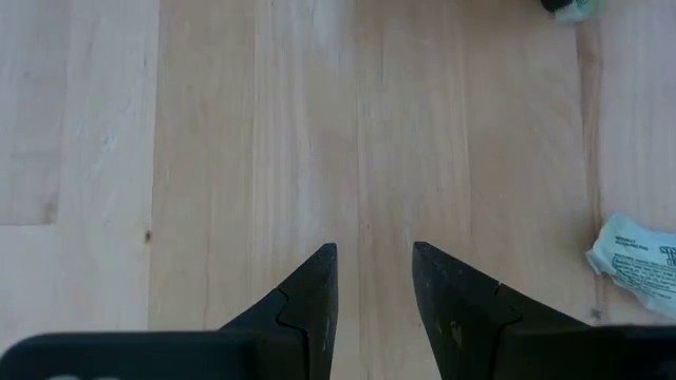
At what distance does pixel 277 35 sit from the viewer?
0.518 ft

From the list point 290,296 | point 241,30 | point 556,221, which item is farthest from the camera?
point 241,30

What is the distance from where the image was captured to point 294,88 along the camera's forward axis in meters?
0.155

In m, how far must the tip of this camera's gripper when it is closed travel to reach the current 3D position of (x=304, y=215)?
0.048

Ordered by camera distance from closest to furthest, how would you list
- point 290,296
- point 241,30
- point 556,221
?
point 290,296 → point 556,221 → point 241,30

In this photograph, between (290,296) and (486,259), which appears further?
(486,259)

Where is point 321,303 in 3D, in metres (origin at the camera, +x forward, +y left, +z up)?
(0.072, 0.004, -0.023)

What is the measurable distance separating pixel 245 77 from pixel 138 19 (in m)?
0.063

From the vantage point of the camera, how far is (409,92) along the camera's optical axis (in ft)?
0.492

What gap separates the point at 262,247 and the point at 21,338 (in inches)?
4.69

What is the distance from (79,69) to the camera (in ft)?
0.542

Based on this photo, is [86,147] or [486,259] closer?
[486,259]

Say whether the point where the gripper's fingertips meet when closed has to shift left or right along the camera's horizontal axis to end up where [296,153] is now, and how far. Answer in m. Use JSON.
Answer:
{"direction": "left", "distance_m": 0.030}

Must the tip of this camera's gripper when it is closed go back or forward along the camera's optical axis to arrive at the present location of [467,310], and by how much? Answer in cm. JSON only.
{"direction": "back", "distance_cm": 4.0}

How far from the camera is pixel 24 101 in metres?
0.166

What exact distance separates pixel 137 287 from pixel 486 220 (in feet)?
0.509

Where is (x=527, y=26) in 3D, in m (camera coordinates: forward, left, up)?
(0.148, -0.082, 0.073)

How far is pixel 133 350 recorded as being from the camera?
35mm

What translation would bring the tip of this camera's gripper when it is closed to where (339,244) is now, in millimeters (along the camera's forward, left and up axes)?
(37, 11, -3)

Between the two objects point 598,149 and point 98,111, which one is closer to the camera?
point 598,149

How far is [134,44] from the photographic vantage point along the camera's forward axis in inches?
6.44

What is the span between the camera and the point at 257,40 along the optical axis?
0.158 meters

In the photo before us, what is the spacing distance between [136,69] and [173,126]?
0.115 feet

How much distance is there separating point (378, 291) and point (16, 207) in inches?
6.87

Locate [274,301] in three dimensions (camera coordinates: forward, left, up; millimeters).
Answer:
(68, 13, -21)

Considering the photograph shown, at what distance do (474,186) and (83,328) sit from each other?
18.4 centimetres

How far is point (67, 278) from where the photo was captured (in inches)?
6.13
